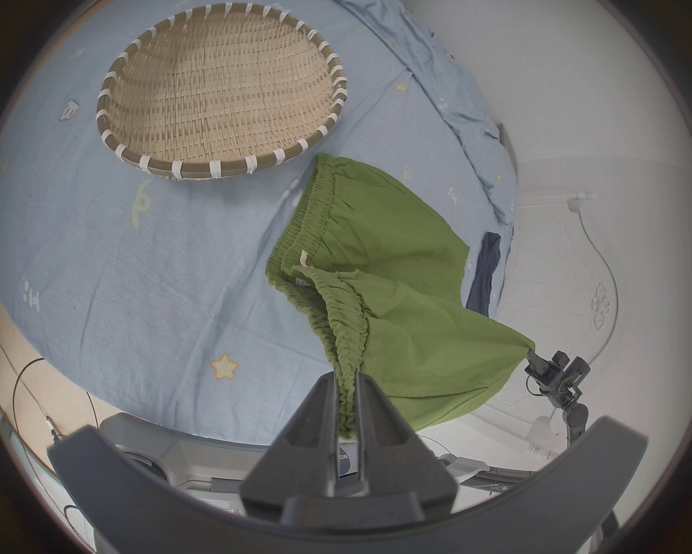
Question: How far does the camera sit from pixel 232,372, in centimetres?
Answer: 20.4 cm

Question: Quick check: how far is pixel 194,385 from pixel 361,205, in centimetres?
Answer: 33.3 cm

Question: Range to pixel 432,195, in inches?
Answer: 15.3 in

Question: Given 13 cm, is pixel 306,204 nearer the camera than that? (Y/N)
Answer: N

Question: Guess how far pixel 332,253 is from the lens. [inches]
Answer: 9.1 in

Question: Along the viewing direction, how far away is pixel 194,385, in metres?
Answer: 0.176 m

